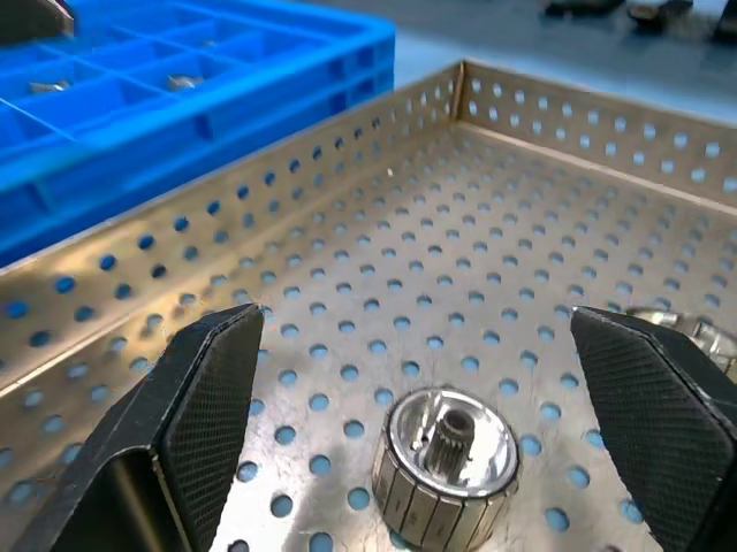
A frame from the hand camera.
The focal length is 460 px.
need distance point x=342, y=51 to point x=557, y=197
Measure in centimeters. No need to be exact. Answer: 14 cm
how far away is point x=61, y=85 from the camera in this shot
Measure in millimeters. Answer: 268 mm
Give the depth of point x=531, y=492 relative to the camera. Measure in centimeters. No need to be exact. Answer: 13 cm
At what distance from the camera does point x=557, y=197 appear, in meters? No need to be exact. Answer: 0.24 m
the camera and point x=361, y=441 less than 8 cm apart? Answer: no
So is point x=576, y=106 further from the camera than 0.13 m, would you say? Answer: yes
